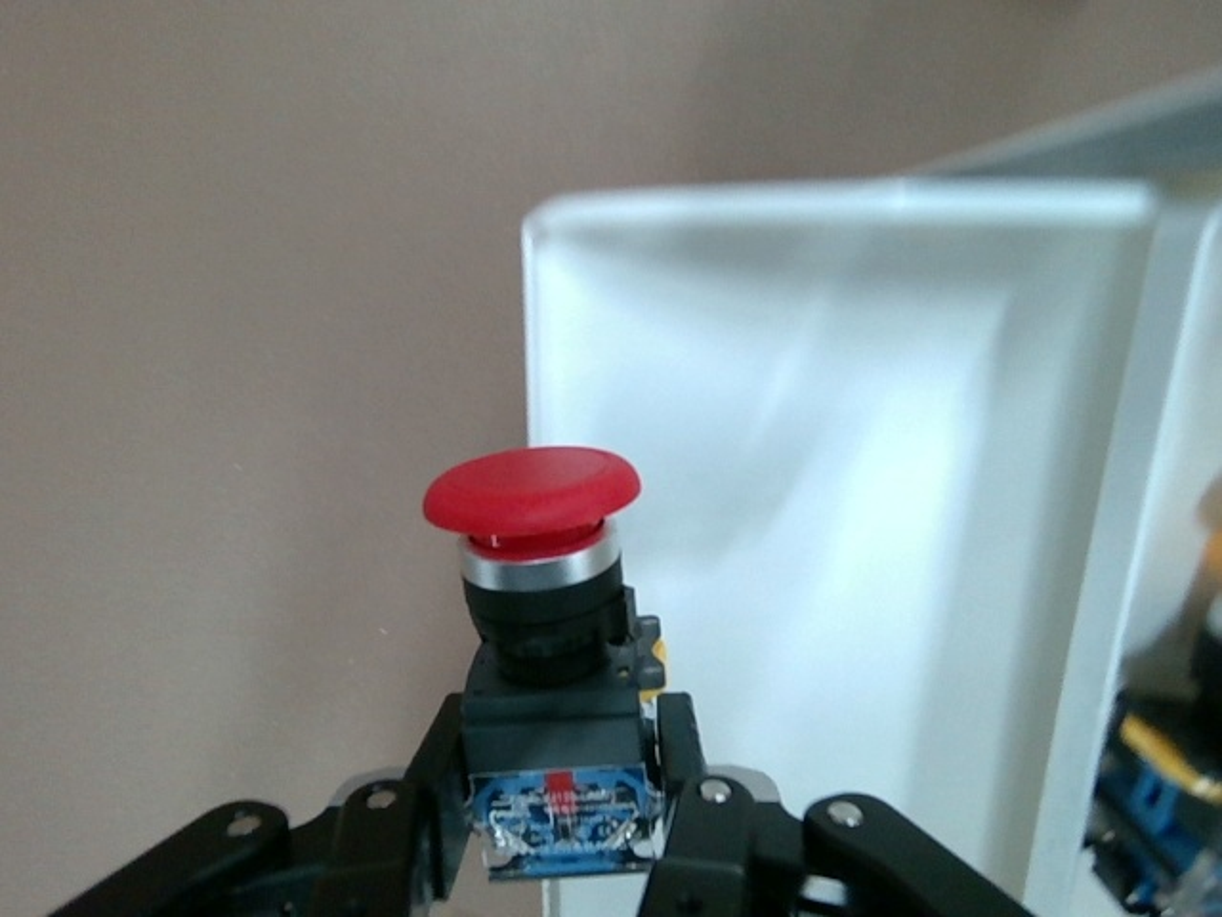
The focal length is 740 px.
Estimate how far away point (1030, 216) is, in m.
0.184
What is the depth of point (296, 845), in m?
0.111
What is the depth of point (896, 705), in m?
0.235
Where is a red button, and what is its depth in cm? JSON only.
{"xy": [541, 501], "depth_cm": 13.1}
